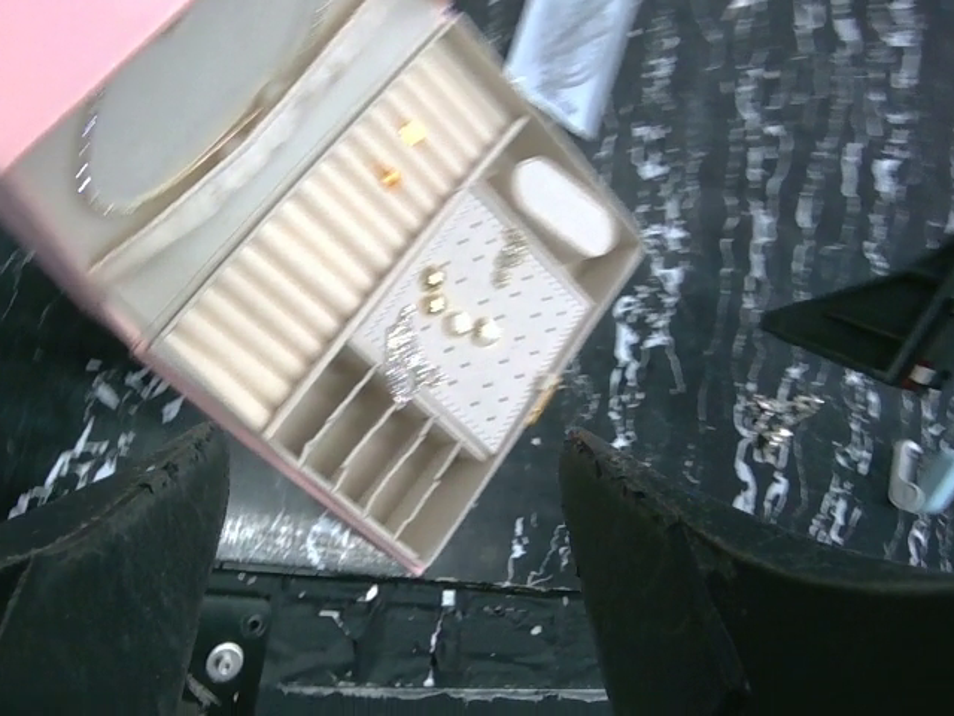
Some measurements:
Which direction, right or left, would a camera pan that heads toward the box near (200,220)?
left

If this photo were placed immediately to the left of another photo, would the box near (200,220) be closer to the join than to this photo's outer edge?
no

